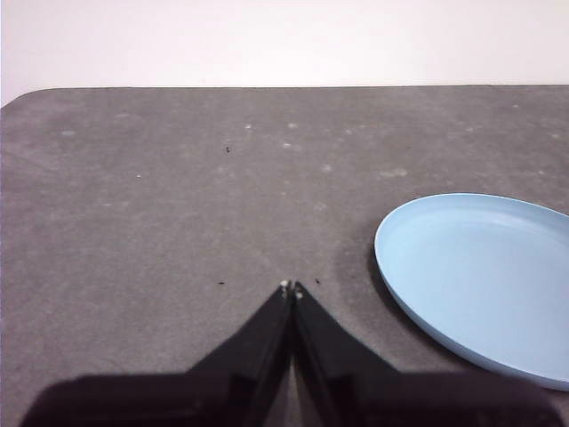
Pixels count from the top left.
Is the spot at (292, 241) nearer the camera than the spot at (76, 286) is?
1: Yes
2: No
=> 2: No
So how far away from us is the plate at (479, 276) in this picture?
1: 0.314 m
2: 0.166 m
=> 1: 0.314 m
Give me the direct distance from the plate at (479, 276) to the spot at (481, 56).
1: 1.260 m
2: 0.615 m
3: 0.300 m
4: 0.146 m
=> 2: 0.615 m
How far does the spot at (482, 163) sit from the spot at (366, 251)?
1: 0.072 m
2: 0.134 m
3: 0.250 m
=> 3: 0.250 m
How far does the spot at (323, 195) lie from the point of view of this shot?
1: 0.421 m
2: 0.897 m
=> 1: 0.421 m
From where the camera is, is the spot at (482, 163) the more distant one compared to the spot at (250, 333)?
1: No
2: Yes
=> 2: Yes
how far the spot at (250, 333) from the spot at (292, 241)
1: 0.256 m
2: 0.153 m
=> 1: 0.256 m
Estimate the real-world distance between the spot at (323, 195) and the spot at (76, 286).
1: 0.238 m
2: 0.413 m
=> 1: 0.238 m
